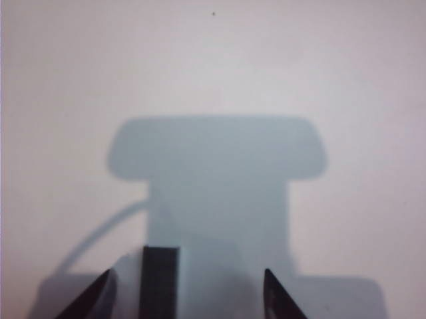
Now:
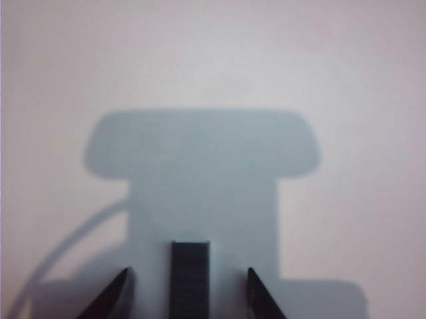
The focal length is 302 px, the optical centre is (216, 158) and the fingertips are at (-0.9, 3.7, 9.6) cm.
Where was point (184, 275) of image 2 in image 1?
[154, 277]
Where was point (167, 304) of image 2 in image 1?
[138, 304]
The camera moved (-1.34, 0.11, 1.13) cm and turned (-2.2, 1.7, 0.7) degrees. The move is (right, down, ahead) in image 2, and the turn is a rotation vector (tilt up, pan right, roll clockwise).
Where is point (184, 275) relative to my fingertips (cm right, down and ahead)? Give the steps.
Same point in image 1: (154, 277)
Lens distortion: small
With the camera's turn undone = (154, 277) rotated by (2.2, -1.7, -0.7) degrees = (147, 265)
Parallax in x = 147 - 184 = -37 px
Pixels from centre = 147 - 216 = -69 px
Depth = (focal length · move right - pixels from centre · move ahead) / parallax = (302 · (-1.34) - (-69) · 1.13) / (-37) = (-404.68 - (-77.97)) / (-37) = -326.71 / (-37) = 8.8 cm
Right of the camera = (x - centre x) · depth / focal length = (184 - 216) · 8.8 / 302 = -0.9 cm
Down from the camera = (y - centre y) · depth / focal length = (275 - 158) · 8.8 / 302 = 3.4 cm
From the fingertips = (right, down, depth) - fingertips = (-0.9, 3.4, 8.8) - (-0.9, 3.7, 9.6) = (0.0, -0.3, -0.8) cm
Is that point where the fingertips would close? yes
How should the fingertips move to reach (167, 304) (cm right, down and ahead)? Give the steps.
Same point in image 1: (138, 304)
Lens distortion: small
With the camera's turn undone = (138, 304) rotated by (2.2, -1.7, -0.7) degrees = (132, 292)
Parallax in x = 132 - 167 = -35 px
Pixels from centre = 132 - 216 = -84 px
Depth = (focal length · move right - pixels from centre · move ahead) / parallax = (302 · (-1.34) - (-84) · 1.13) / (-35) = (-404.68 - (-94.92)) / (-35) = -309.76 / (-35) = 8.9 cm
Right of the camera = (x - centre x) · depth / focal length = (167 - 216) · 8.9 / 302 = -1.4 cm
Down from the camera = (y - centre y) · depth / focal length = (304 - 158) · 8.9 / 302 = 4.3 cm
From the fingertips = (right, down, depth) - fingertips = (-1.4, 4.3, 8.9) - (-0.9, 3.7, 9.6) = (-0.5, 0.6, -0.7) cm
Is that point where the fingertips would close? yes
